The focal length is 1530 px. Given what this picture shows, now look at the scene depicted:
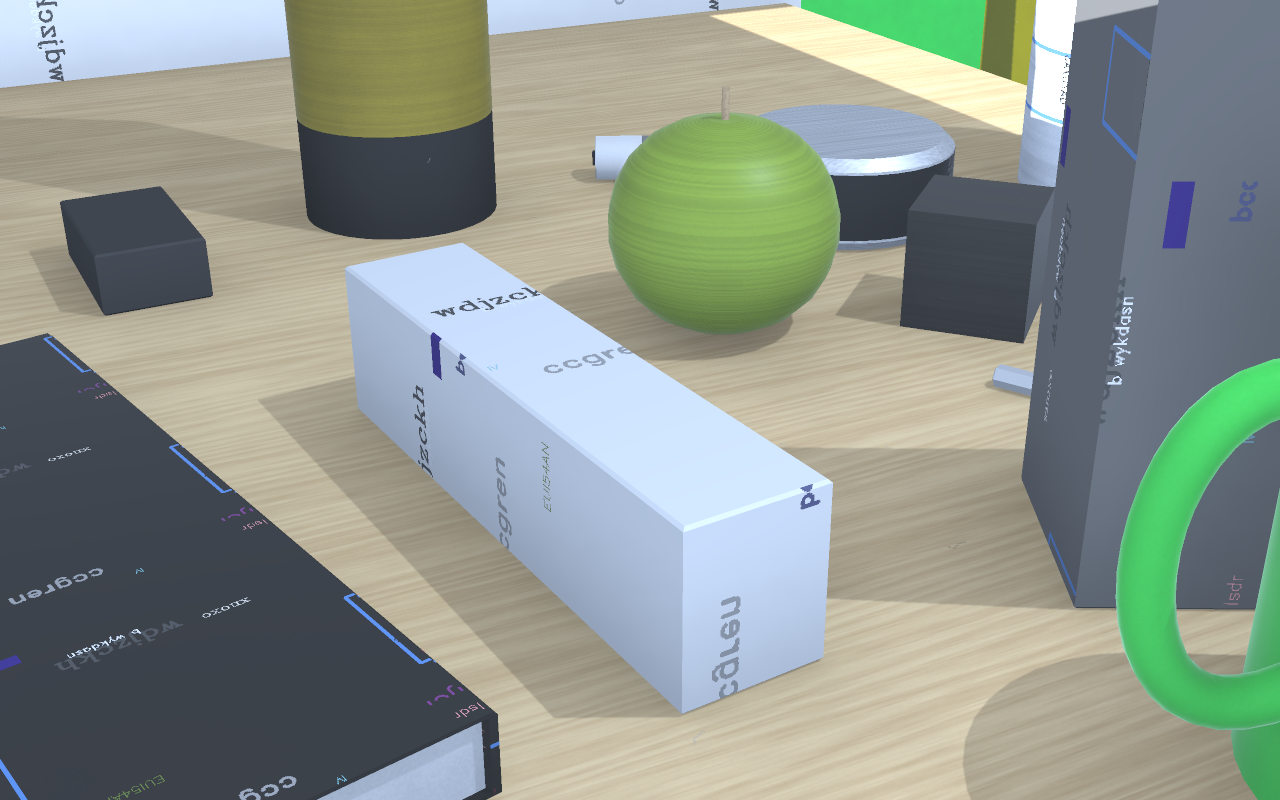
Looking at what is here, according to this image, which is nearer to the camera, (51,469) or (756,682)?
(756,682)

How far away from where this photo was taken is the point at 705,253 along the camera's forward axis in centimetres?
46.0

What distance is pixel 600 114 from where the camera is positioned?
745 mm

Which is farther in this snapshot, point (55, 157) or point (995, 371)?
point (55, 157)

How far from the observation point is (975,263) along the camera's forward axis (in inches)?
19.14

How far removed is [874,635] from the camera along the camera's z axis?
34.5cm

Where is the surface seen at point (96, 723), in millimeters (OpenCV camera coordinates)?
(-102, 61, 286)

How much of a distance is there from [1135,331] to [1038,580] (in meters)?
0.07

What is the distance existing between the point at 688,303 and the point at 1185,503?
236mm

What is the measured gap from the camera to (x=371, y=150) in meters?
0.57

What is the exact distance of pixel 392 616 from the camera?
35.3 centimetres

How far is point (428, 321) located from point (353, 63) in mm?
198

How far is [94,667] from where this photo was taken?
0.990 ft

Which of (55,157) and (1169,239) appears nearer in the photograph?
(1169,239)

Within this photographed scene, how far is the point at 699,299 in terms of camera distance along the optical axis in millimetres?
469

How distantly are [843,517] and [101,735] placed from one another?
0.19 metres

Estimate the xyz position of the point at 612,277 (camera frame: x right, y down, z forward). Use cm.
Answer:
(-1.0, -4.4, 54.7)
